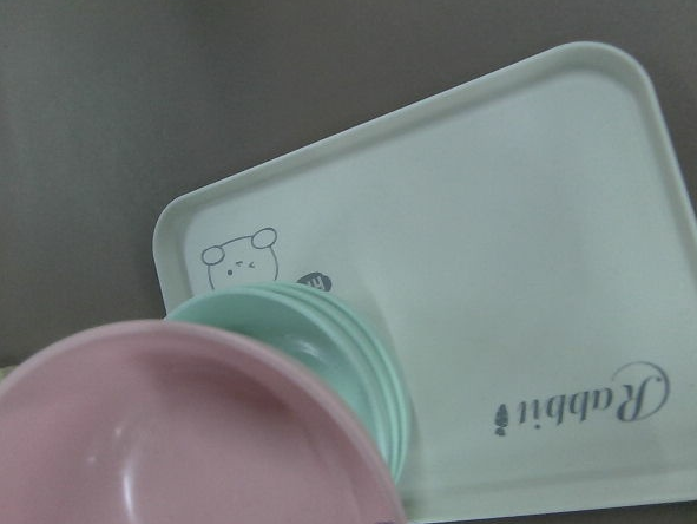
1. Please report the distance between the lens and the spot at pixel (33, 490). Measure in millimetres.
211 millimetres from the camera.
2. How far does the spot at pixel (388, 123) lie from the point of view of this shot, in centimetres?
I'd say 30.9 centimetres.
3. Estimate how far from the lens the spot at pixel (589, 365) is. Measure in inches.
I'd say 10.7 inches.
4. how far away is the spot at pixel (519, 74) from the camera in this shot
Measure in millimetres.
It's roughly 280 millimetres from the lens.
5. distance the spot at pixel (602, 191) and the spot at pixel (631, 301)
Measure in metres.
Straight line: 0.056 metres.
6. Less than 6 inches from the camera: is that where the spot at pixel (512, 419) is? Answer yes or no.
no
